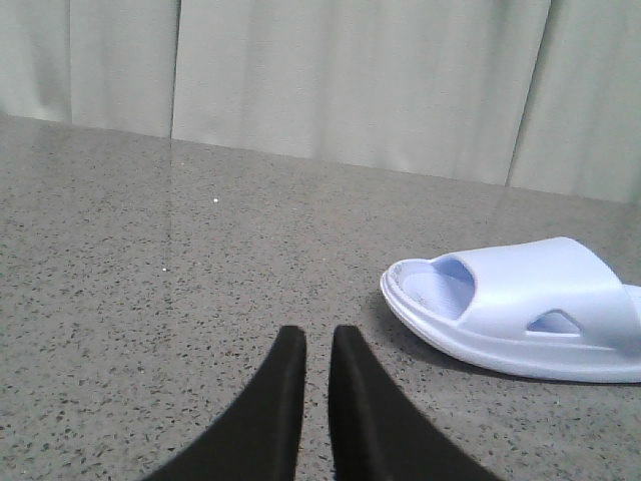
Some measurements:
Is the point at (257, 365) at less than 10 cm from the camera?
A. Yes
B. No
B
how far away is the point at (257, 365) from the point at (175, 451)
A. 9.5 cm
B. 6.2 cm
B
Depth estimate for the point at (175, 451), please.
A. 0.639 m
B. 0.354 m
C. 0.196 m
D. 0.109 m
C
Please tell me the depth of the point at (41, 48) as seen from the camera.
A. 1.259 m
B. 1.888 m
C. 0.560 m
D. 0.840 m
C
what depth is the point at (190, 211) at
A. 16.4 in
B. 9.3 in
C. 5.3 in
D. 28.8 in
A
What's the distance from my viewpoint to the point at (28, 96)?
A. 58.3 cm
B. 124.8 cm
A
